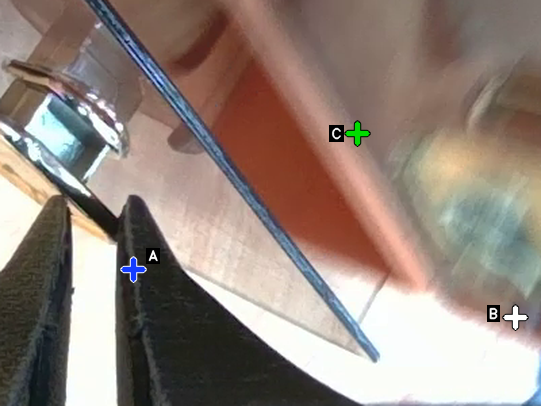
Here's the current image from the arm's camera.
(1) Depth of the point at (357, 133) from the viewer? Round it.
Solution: Around 0.15 m.
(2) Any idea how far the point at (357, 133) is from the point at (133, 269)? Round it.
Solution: Around 0.06 m.
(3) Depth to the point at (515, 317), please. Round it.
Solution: Around 0.18 m.
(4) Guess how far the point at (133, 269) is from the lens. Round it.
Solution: Around 0.11 m.
